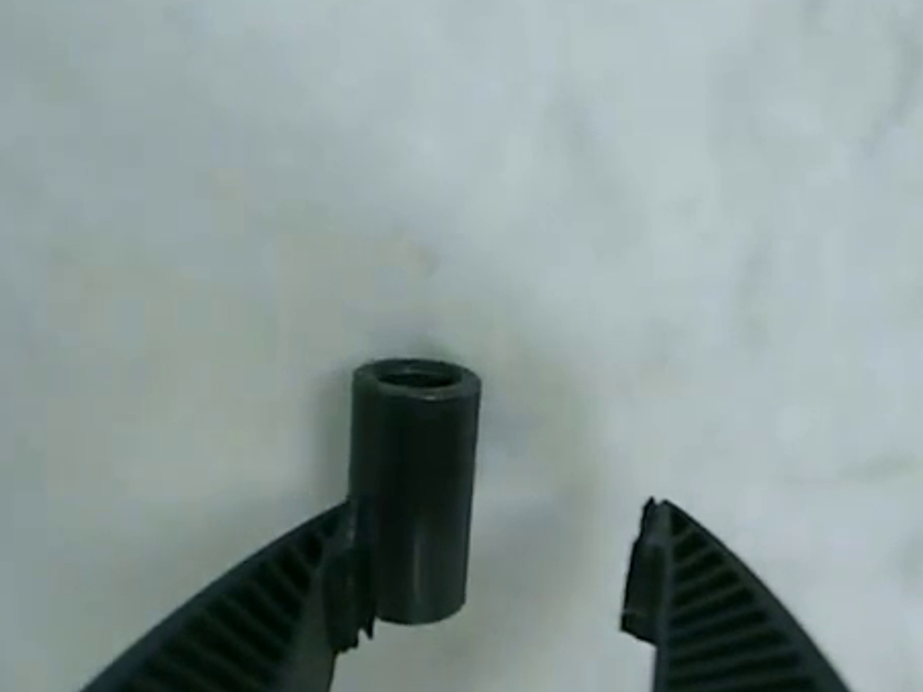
width of the sleeve ... 18 mm
the sleeve max extent ... 39 mm
the sleeve depth value ... 126 mm
